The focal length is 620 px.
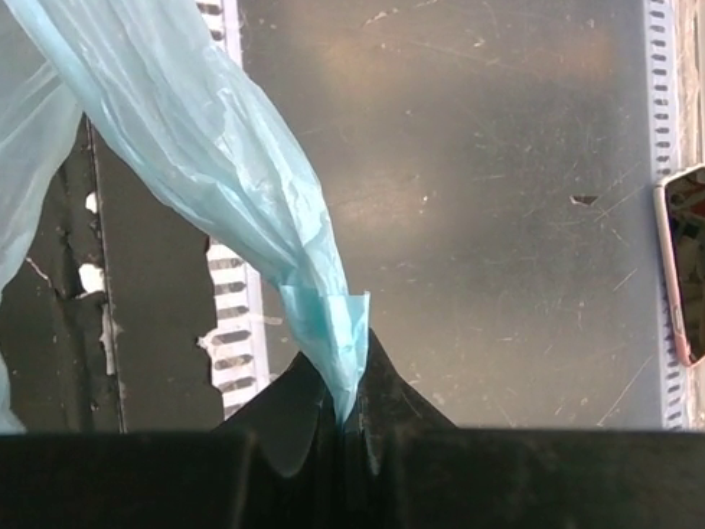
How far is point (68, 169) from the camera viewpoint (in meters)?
0.237

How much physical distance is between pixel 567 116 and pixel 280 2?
22.0 cm

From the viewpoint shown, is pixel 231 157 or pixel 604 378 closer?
pixel 231 157

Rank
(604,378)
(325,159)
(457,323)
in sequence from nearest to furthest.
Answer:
(325,159) → (457,323) → (604,378)

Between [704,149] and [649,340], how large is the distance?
179 mm

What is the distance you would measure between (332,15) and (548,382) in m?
0.267

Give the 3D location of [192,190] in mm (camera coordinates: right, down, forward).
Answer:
(-29, -13, 111)

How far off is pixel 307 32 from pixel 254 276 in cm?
11.9

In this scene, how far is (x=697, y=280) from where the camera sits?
500 millimetres

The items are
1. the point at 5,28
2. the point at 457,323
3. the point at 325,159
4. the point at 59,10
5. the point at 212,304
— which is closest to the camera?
the point at 59,10

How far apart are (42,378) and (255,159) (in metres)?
0.167

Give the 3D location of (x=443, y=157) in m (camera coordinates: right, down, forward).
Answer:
(0.051, -0.060, 0.350)

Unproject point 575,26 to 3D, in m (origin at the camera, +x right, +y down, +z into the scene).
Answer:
(0.152, -0.162, 0.419)

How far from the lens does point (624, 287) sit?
46.1 cm

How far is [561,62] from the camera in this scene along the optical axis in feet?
1.345

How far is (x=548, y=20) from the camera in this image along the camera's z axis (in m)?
0.401

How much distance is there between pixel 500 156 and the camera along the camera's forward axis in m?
0.378

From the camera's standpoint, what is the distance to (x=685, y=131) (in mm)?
506

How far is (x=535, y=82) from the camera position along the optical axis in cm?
39.5

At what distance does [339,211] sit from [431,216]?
6.2 centimetres

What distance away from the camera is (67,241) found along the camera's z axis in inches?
9.36

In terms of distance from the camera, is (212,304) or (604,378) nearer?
(212,304)
